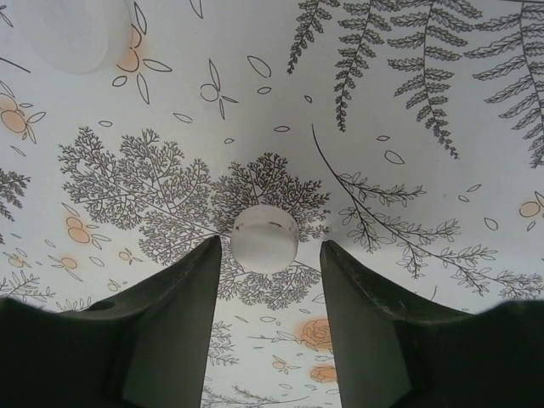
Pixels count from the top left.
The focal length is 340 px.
Work out how far the small white bottle cap near x=264, y=239 is from the camera's viewpoint.
Answer: 136 millimetres
Judge whether the spot at x=523, y=52 lies more than 50 millimetres away from the camera. Return a boolean.
Answer: true
The spot at x=109, y=234 is it farther from camera than the spot at x=339, y=320? Return a boolean.
Answer: true
I'd like to know the distance between the small white bottle cap near x=264, y=239 and the spot at x=450, y=30.
Answer: 96 millimetres
